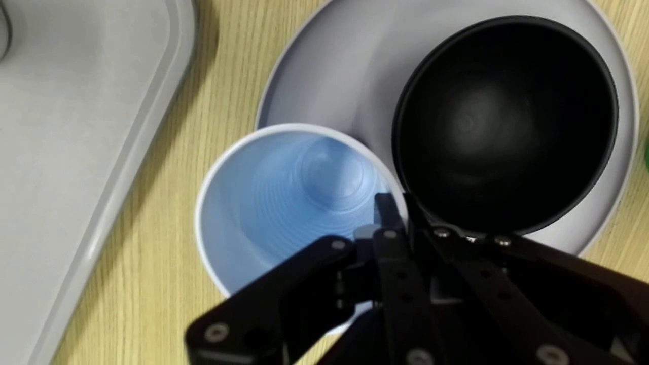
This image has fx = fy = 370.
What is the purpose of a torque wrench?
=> A torque wrench is used to tighten a fastener to a specified torque.
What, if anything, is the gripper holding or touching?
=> The gripper appears to be grasping the rim of the light blue cup.
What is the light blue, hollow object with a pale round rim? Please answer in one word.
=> Cup
What's the depth to the gray plate at (324, 75)? (Unit: centimetres)
=> 24.9 cm
Let me know the depth of the gray tray at (75, 177). (Unit: centimetres)
=> 26.7 cm
Which one is less deep in the scene, point (328, 204) or point (143, 303)?
=> Point (328, 204)
What's the depth to the black bowl at (507, 126)? (Unit: centimetres)
=> 25.1 cm
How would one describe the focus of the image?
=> The image is somewhat soft and slightly blurred, although the main objects remain recognizable.
